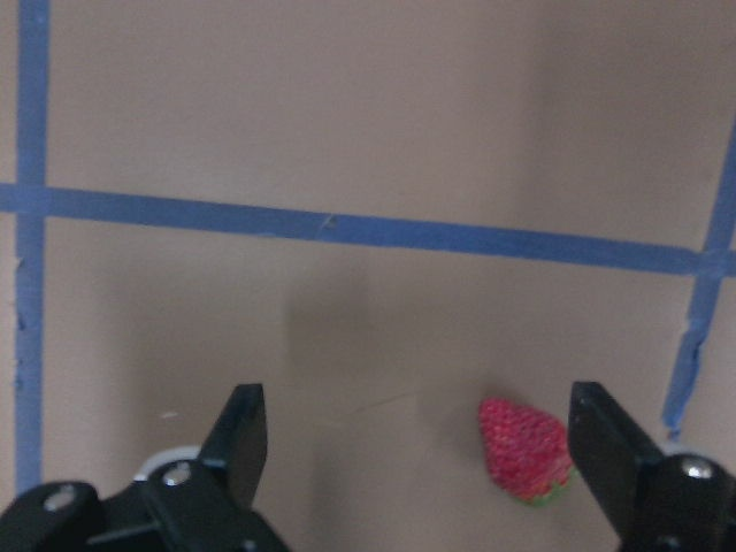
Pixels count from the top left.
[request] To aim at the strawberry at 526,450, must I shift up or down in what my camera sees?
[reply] down
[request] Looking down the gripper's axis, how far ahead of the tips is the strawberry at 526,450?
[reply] 1.3 centimeters
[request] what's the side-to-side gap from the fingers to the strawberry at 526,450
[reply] right by 3.7 centimeters
